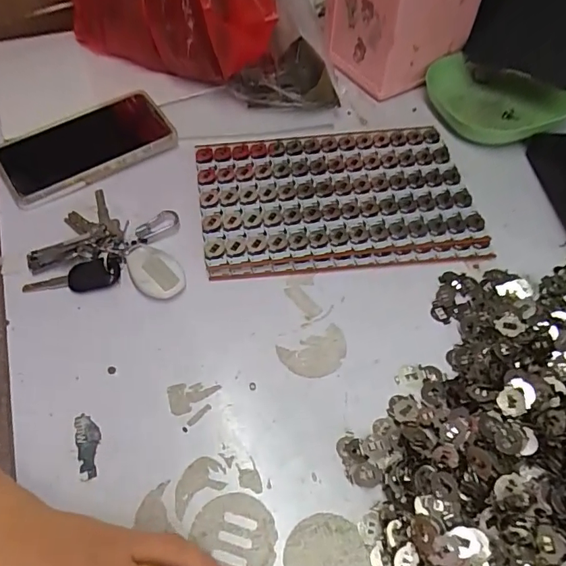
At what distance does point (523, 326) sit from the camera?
0.371 metres

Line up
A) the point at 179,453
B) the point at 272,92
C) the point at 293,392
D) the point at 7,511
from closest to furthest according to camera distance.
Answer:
the point at 7,511
the point at 179,453
the point at 293,392
the point at 272,92

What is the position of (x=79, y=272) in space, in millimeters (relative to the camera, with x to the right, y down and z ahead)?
(-171, -8, 395)

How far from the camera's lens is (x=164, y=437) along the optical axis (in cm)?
32.2

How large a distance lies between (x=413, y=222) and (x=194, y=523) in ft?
0.979

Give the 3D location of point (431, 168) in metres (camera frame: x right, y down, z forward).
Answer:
(0.143, -0.110, 0.463)

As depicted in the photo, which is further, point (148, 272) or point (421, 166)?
point (421, 166)

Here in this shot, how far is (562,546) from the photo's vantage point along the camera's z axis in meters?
0.271

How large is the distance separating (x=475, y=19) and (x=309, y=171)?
0.830 ft

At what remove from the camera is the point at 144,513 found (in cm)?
29.6

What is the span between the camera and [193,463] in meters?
0.312

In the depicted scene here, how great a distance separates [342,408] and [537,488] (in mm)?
128

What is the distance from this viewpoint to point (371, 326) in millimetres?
379

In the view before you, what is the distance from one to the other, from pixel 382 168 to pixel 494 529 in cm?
31.5

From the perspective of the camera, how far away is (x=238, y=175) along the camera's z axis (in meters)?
0.453

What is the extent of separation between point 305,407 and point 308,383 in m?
0.019

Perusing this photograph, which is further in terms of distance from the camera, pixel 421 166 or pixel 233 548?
pixel 421 166

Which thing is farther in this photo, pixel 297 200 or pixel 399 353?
pixel 297 200

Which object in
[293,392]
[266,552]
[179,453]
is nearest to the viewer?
[266,552]

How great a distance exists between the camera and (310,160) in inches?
18.34

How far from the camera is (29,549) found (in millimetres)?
237

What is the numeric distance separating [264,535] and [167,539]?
6.0 centimetres

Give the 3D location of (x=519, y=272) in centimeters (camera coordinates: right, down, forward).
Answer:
(20.2, -0.9, 41.0)
